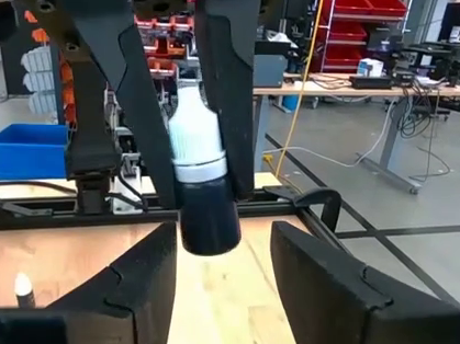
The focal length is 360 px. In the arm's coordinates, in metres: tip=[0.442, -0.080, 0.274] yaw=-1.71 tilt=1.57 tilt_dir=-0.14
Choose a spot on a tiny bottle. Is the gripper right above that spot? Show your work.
Tiny bottle: at (203, 173)
Where the gripper would land: (222, 234)
Offset right in the picture ≈ -0.007 m
Offset up in the picture ≈ -0.003 m
Picture right, in the arm's axes = (cos(yaw), sin(yaw)) = (cos(-1.71), sin(-1.71)) = (-0.139, -0.990)
Picture up, in the arm's axes = (-sin(yaw), cos(yaw)) = (0.990, -0.139)
Move = offset right · picture right + offset up · picture up = -0.007 · (-0.139, -0.990) + (-0.003) · (0.990, -0.139) = (-0.002, 0.007) m
New position = tip + move = (0.442, -0.080) + (-0.002, 0.007) = (0.440, -0.073) m
Distance to move = √((-0.002)² + 0.007²) = 0.007 m
Lined up (within 0.02 m)? 0.007 < 0.02, so yes
